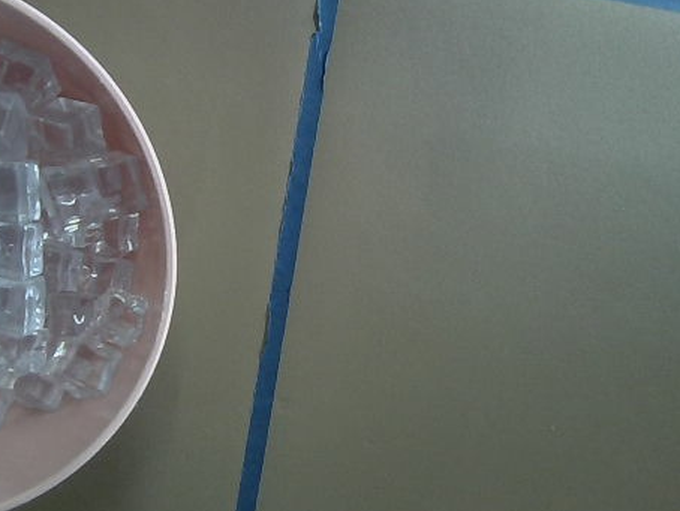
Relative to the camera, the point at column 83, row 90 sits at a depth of 27 centimetres.
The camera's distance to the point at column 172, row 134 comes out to 33 centimetres.
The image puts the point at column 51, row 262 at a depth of 28 centimetres.
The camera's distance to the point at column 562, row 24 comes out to 35 centimetres.
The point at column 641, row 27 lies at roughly 35 centimetres from the camera.
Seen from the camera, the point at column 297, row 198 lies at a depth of 34 centimetres.
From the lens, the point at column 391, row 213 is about 35 centimetres away.
